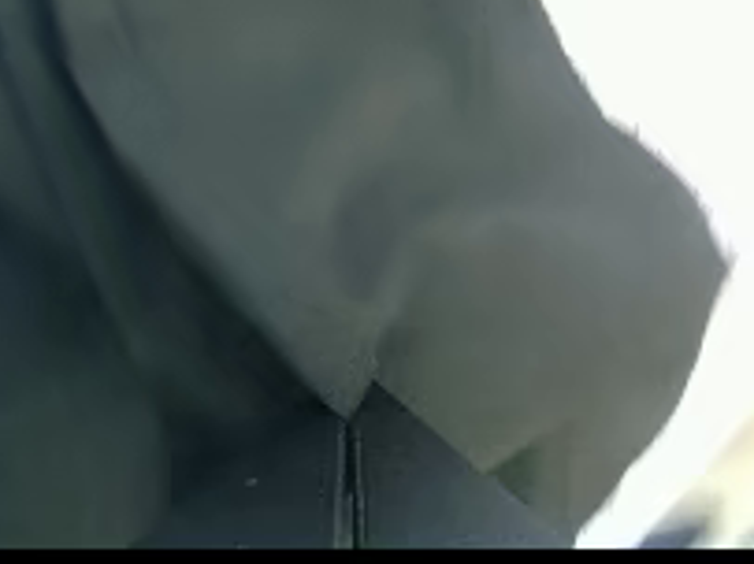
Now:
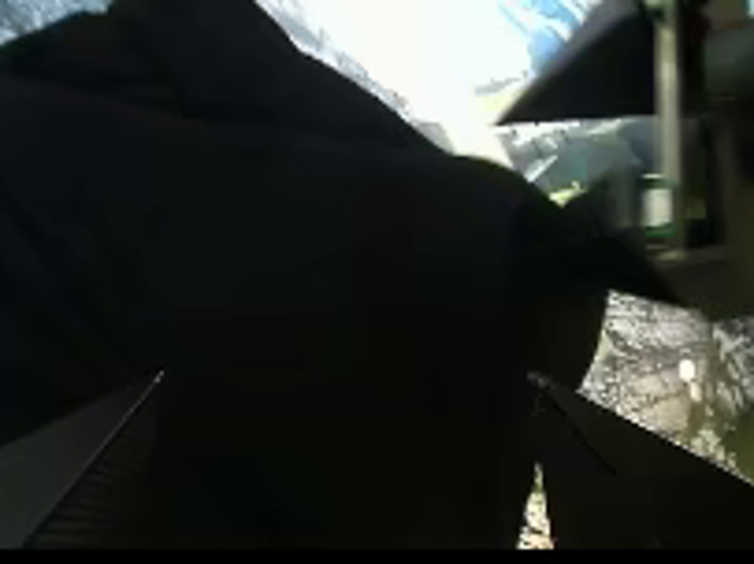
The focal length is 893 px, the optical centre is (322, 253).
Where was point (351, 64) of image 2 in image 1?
out of view
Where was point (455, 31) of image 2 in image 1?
out of view
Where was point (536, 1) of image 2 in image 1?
out of view
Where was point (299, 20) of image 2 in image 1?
out of view
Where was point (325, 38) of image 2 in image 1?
out of view
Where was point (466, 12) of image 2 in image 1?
out of view
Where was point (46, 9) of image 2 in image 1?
out of view
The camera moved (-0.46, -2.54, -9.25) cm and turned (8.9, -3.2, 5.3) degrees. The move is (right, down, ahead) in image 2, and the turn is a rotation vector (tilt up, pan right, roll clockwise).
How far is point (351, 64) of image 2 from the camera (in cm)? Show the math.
In image 1: out of view, so can't triangulate
Estimated depth ≈ 41.0 cm
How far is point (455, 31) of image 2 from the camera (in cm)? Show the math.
In image 1: out of view, so can't triangulate
Estimated depth ≈ 44.4 cm
